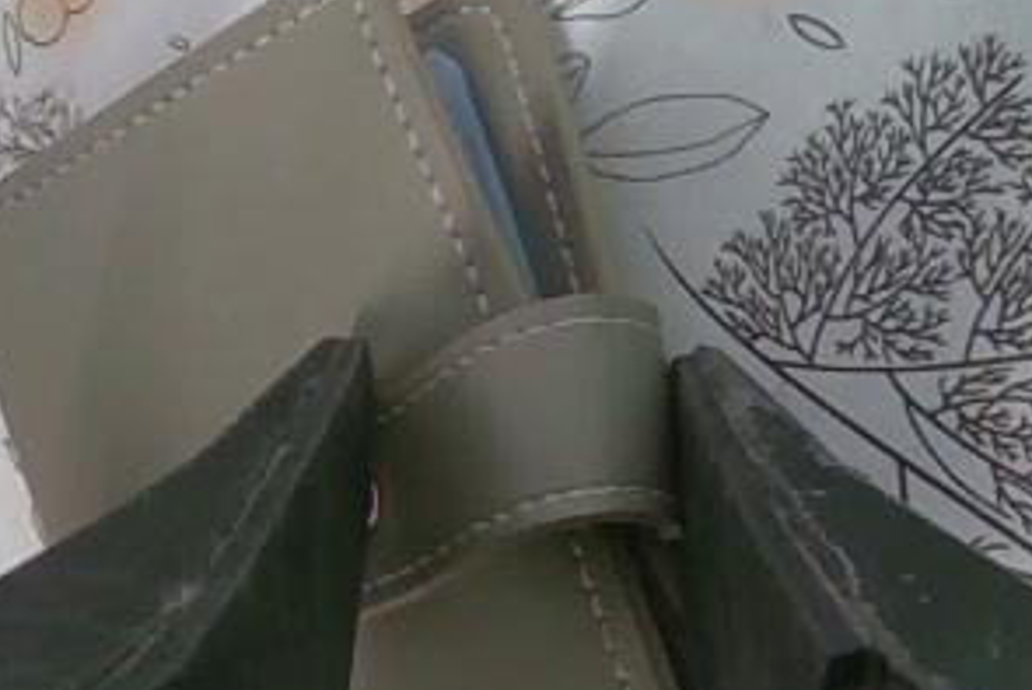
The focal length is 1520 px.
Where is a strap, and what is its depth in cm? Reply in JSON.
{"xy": [522, 429], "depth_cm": 13.6}
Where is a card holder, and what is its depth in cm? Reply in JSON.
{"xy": [327, 190], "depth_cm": 15.1}
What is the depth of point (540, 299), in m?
0.147
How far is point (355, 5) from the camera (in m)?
0.149
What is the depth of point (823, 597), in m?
0.086
